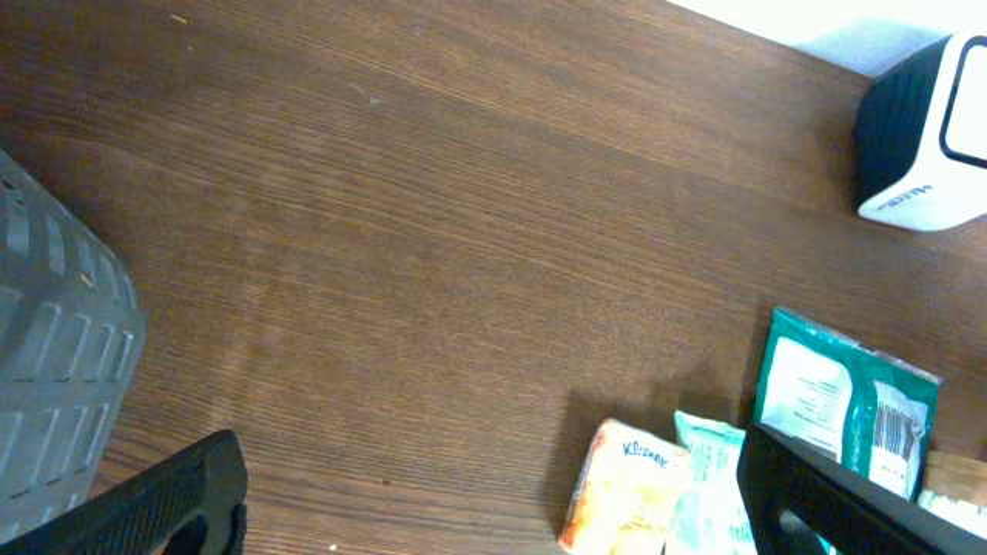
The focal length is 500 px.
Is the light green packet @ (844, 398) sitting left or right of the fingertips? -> right
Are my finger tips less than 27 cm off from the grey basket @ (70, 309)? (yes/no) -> yes
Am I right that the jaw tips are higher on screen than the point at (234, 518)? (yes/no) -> yes
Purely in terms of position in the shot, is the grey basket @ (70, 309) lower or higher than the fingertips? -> higher
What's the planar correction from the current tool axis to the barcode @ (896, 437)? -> 10.9 in right, 6.9 in down
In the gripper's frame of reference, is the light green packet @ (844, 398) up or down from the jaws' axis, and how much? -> 6.0 in down
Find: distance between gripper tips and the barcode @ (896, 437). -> approximately 14.9 in
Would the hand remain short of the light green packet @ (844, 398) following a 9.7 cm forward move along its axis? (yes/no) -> yes
